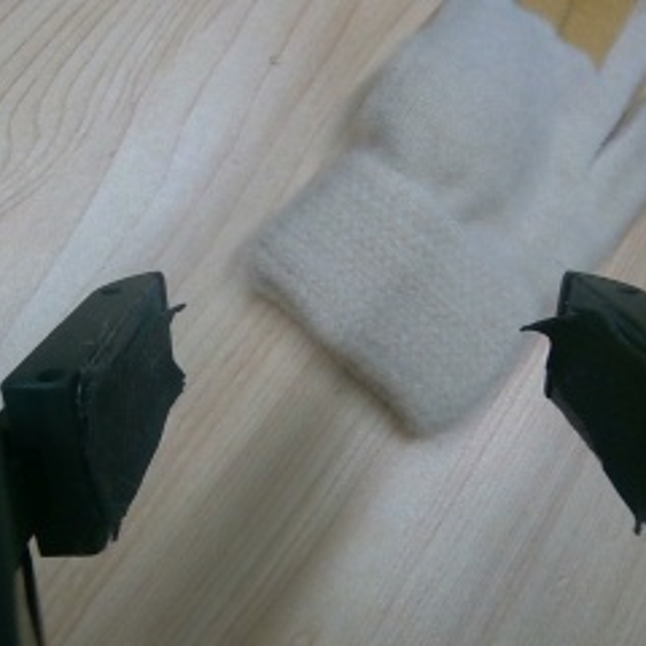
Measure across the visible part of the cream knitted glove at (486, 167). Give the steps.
Actual size ≈ 9.4 cm
Edges: (377, 76), (598, 260)
Size in the image = √((598 - 377)² + (260 - 76)²) = 288 px
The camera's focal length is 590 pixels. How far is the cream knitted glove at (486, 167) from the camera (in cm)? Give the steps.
Distance = focal length · actual size / size in the image = 590 · 9.4 / 288 = 19.3 cm
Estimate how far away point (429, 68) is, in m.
0.193
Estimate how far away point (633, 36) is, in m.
0.221
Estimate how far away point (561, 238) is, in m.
0.190
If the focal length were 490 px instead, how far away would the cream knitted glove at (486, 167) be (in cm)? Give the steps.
Distance = focal length · actual size / size in the image = 490 · 9.4 / 288 = 16.0 cm
